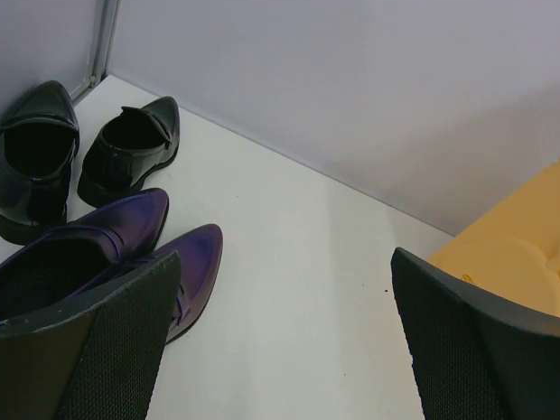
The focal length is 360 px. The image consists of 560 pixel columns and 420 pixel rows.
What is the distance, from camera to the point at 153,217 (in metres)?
0.487

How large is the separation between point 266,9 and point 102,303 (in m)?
0.712

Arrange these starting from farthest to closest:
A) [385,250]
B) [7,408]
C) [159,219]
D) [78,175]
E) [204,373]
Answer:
[385,250] → [78,175] → [159,219] → [204,373] → [7,408]

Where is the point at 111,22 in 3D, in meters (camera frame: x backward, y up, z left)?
(-0.695, 0.368, 0.330)

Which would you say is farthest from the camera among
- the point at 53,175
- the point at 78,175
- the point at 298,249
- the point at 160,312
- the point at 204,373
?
the point at 298,249

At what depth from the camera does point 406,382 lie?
57.0 cm

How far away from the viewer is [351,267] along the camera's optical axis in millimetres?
697

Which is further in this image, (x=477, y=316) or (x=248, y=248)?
(x=248, y=248)

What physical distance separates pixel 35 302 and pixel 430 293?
397 millimetres

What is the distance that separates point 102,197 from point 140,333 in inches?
17.66

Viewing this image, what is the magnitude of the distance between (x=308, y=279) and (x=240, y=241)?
13.6 centimetres

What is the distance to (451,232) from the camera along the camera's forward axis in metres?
1.017

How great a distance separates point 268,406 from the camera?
440 mm

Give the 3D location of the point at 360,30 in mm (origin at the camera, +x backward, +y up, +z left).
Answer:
(-687, 352, -158)

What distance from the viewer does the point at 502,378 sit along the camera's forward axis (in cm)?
7.0

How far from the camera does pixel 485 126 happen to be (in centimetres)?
80.1

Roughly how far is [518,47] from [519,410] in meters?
0.837

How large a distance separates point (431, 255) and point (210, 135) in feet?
1.997

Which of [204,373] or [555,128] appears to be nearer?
[204,373]

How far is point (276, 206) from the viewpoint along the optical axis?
71.3 cm

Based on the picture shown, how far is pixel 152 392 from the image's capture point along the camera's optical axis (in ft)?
0.382

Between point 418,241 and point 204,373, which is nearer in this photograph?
point 204,373

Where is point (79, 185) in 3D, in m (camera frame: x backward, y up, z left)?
(-0.500, 0.034, 0.281)
